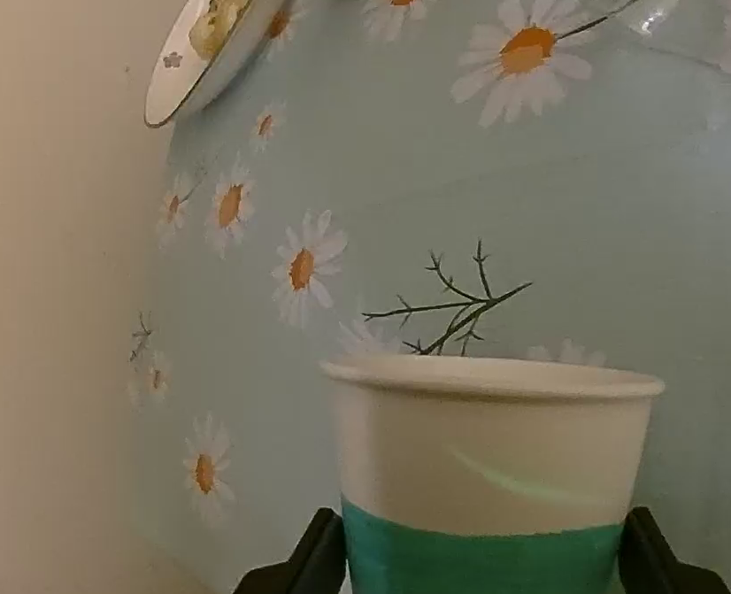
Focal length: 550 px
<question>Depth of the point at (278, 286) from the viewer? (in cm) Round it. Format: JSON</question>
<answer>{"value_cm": 26}</answer>
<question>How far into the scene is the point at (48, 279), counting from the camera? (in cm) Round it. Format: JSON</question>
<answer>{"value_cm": 61}</answer>
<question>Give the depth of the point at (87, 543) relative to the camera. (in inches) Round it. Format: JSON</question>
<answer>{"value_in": 23}</answer>
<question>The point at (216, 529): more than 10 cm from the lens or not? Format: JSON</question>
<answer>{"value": true}</answer>
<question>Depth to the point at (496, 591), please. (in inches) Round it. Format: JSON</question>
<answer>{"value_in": 3}</answer>
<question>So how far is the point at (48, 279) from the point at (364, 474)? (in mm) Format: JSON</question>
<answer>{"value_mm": 657}</answer>
